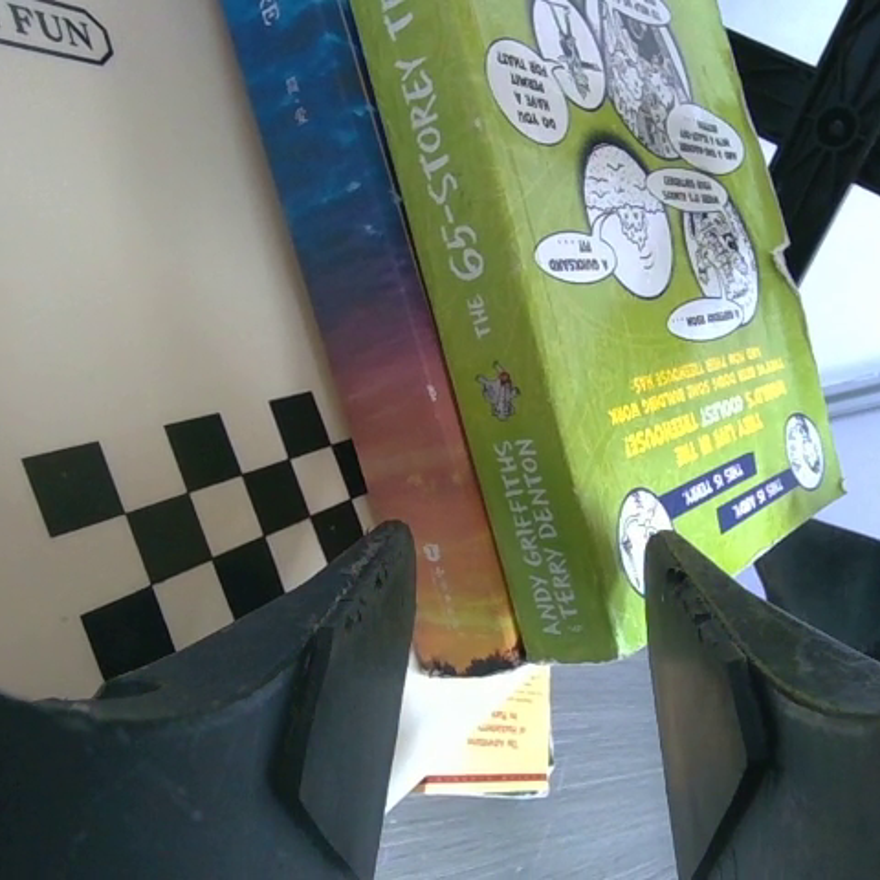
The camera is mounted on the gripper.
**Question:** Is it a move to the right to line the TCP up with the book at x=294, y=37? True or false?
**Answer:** false

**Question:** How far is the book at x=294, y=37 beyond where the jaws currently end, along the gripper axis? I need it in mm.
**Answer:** 76 mm

